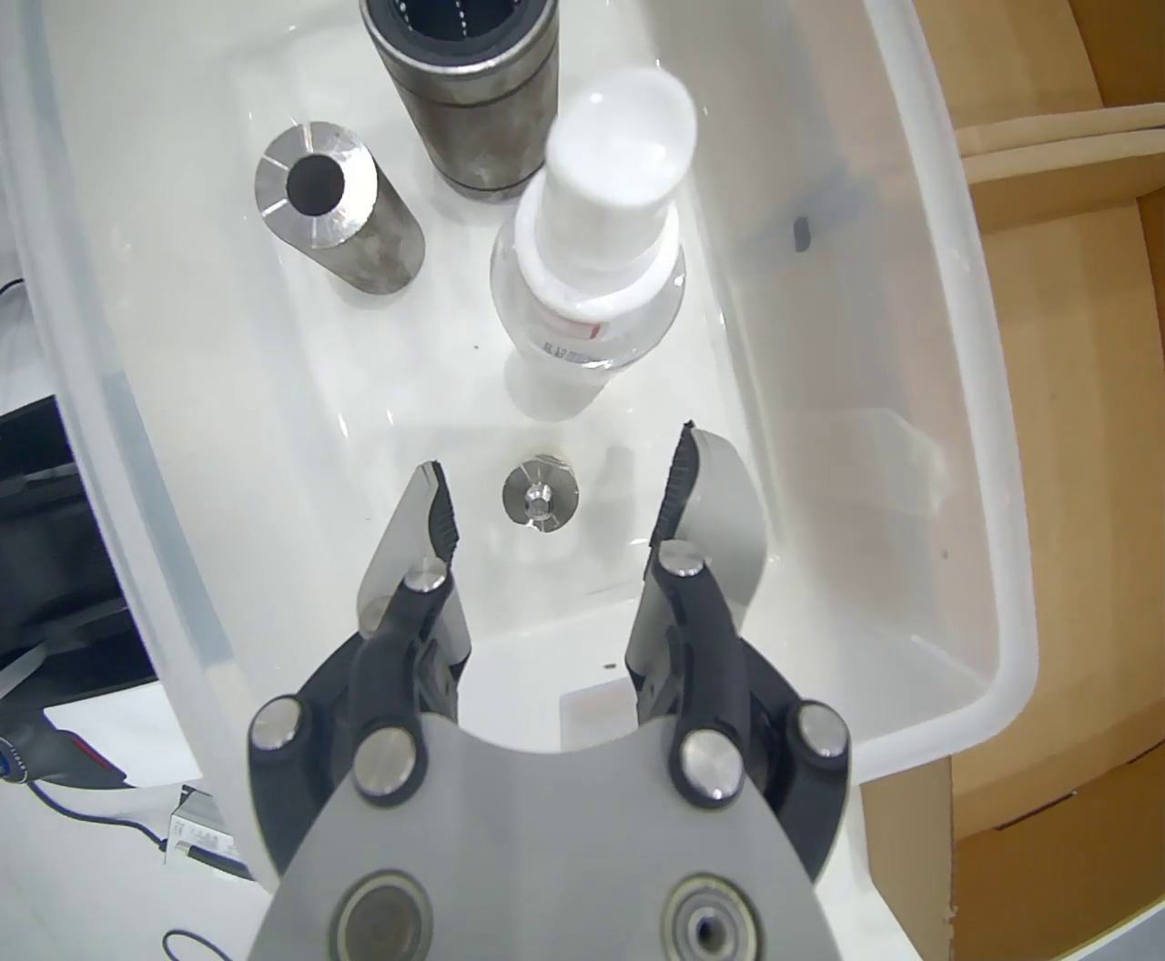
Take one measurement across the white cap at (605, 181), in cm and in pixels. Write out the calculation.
True size ≈ 3.1 cm
Opposite edges: (584, 320), (622, 70)
Size in the image = √((622 - 584)² + (320 - 70)²) = 253 px
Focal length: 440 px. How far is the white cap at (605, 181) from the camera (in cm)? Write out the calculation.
Depth = focal length · true size / size in the image = 440 · 3.1 / 253 = 5.4 cm
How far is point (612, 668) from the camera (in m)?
0.194
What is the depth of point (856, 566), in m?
0.146
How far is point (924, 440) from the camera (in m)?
0.103
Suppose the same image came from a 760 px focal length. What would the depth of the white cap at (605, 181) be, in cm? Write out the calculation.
Depth = focal length · true size / size in the image = 760 · 3.1 / 253 = 9.3 cm
